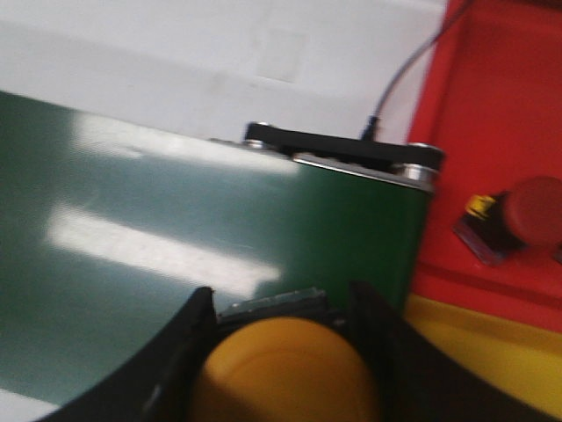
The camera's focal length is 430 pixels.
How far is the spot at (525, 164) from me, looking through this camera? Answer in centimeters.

30.4 cm.

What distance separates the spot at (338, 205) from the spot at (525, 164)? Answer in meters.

0.160 m.

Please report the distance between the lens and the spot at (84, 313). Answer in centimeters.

22.4 cm.

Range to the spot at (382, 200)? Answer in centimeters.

23.2 cm.

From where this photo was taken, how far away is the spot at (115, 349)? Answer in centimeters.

22.0 cm.

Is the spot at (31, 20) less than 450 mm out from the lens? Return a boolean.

True

